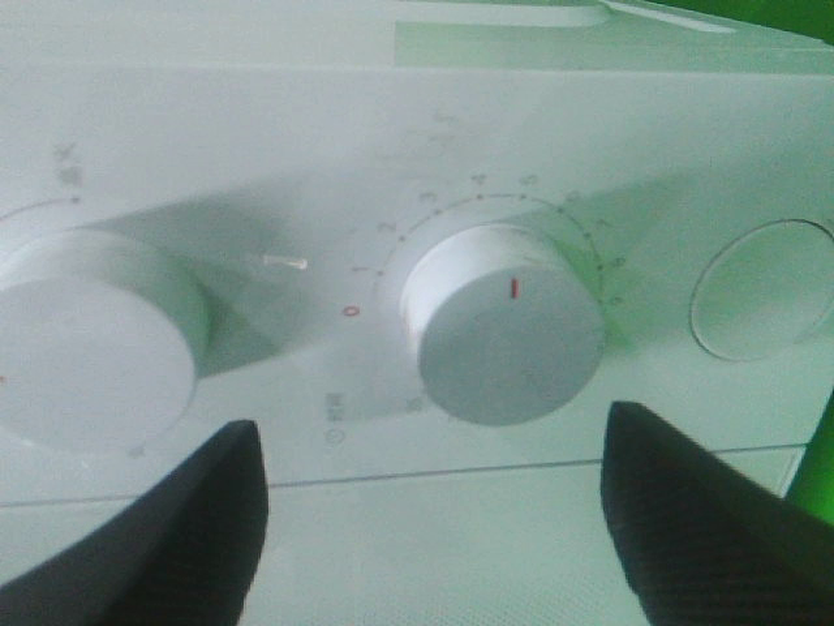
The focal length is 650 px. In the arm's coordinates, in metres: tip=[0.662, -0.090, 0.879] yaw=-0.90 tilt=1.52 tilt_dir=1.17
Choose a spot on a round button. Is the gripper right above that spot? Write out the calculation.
Round button: pixel (762, 288)
Going straight down, the gripper lands at: (418, 457)
Error right in the image ≈ 0.016 m
Error up in the image ≈ 0.035 m
Image right, in the arm's axes = (cos(yaw), sin(yaw)) = (cos(-0.90), sin(-0.90)) = (0.622, -0.783)
Image up, in the arm's axes = (-sin(yaw), cos(yaw)) = (0.783, 0.622)
Move = error right * image right + error up * image up = 0.016 * (0.622, -0.783) + 0.035 * (0.783, 0.622) = (0.037, 0.009) m
New position = tip + move = (0.662, -0.090) + (0.037, 0.009) = (0.699, -0.081) m
Distance to move = sqrt(0.037^2 + 0.009^2) = 0.038 m
Lined up (within 0.02 m)? 0.038 >= 0.02, so no
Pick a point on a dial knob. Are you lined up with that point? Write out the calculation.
Dial knob: pixel (502, 325)
Going straight down, the gripper lands at: (418, 457)
Error right in the image ≈ 0.019 m
Error up in the image ≈ 0.017 m
Image right, in the arm's axes = (cos(yaw), sin(yaw)) = (cos(-0.90), sin(-0.90)) = (0.622, -0.783)
Image up, in the arm's axes = (-sin(yaw), cos(yaw)) = (0.783, 0.622)
Move = error right * image right + error up * image up = 0.019 * (0.622, -0.783) + 0.017 * (0.783, 0.622) = (0.025, -0.004) m
New position = tip + move = (0.662, -0.090) + (0.025, -0.004) = (0.687, -0.094) m
Distance to move = sqrt(0.025^2 + (-0.004)^2) = 0.025 m
Lined up (within 0.02 m)? 0.025 >= 0.02, so no
